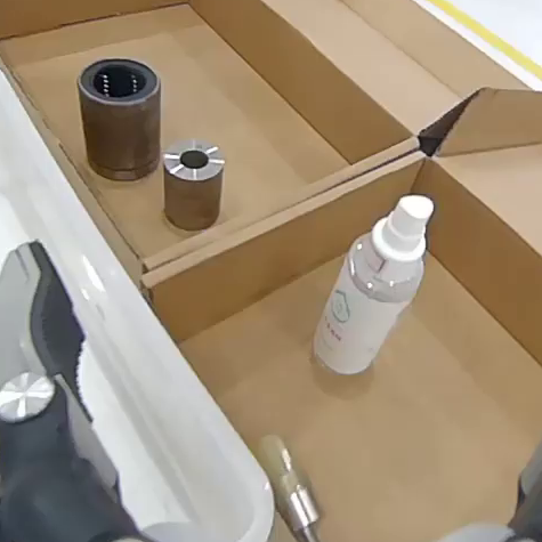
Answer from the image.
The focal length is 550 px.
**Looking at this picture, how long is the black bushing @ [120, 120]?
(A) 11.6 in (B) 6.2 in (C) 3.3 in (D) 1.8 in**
(C) 3.3 in

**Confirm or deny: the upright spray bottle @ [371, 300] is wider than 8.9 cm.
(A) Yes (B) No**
(B) No

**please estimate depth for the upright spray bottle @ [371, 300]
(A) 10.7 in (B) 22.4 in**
(A) 10.7 in

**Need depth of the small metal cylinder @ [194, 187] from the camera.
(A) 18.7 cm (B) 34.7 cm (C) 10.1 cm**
(B) 34.7 cm

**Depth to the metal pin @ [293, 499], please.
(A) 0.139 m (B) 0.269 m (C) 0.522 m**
(B) 0.269 m

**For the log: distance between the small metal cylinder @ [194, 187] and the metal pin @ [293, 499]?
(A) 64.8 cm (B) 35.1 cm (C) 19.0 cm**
(C) 19.0 cm

